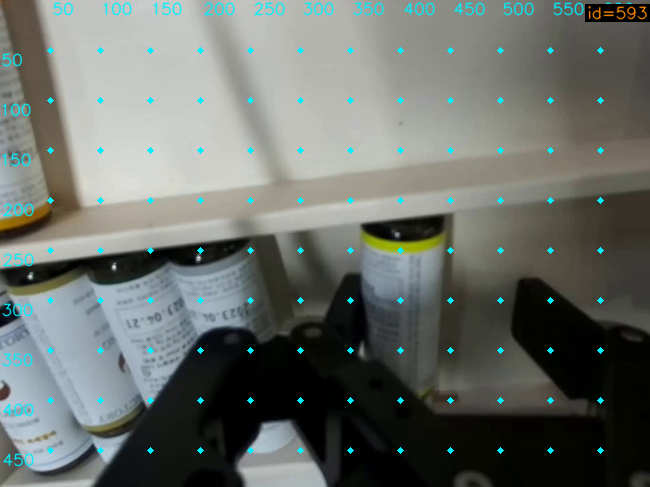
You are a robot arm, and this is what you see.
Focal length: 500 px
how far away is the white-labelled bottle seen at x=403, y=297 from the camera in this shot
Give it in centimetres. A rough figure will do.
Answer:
About 13 cm.
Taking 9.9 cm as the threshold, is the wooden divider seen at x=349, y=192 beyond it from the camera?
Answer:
Yes.
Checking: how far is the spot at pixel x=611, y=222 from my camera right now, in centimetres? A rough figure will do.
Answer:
About 15 cm.
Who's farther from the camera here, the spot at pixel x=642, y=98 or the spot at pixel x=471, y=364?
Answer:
The spot at pixel x=471, y=364.
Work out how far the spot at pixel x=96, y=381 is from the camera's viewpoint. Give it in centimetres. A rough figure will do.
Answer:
About 16 cm.
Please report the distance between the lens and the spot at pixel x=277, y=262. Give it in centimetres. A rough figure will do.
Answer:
About 16 cm.
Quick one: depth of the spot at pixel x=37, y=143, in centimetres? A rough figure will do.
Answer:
About 15 cm.
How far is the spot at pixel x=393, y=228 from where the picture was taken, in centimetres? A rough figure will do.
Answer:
About 12 cm.
